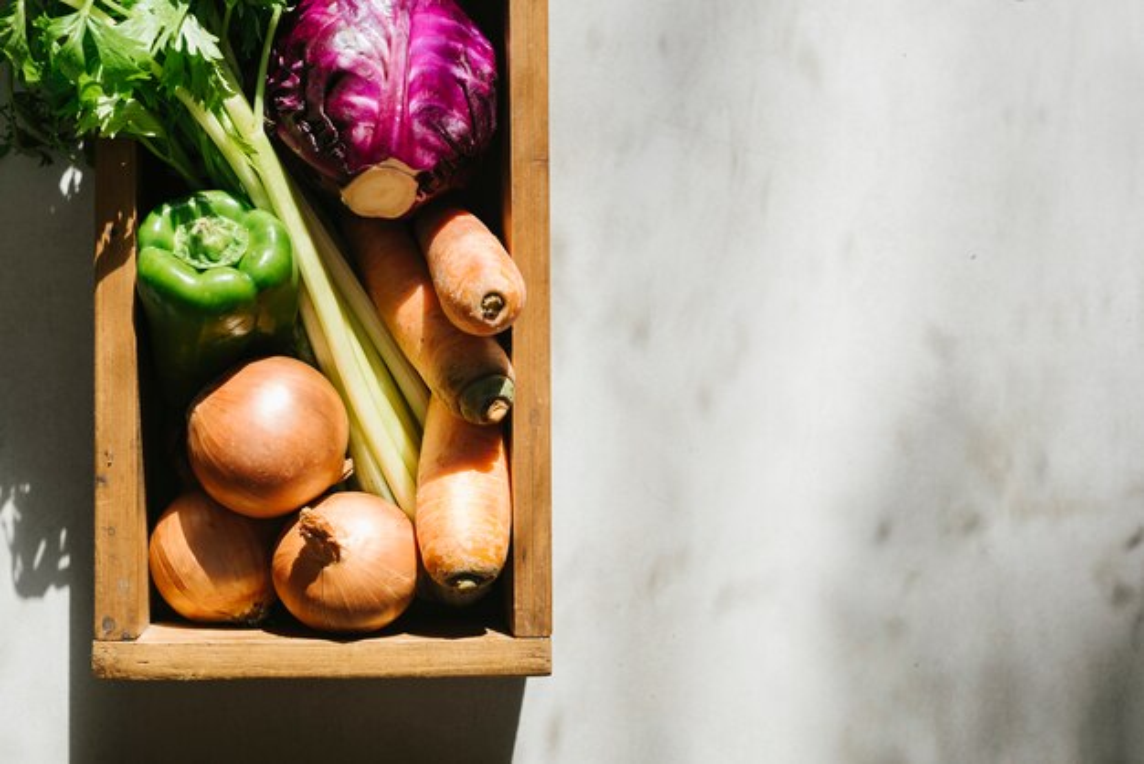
Q: Work out how far the carrot at 428,324 is from the spot at 15,225.
A: approximately 25.3 cm
Q: camera to the onion at 267,437 distance pls
A: approximately 96.3 cm
Q: Let me check the distance from the green bell pepper at 212,287 to the wooden slat at 117,404.
A: approximately 7.7 cm
Q: What's the distance from my viewpoint to the carrot at 428,324?
A: approximately 100.3 cm
Q: Measure the spot at 794,490 to the onion at 267,437, straight line.
A: approximately 33.4 cm
Q: What depth would a depth sensor at the camera report for the wooden slat at 117,404?
A: approximately 97.7 cm
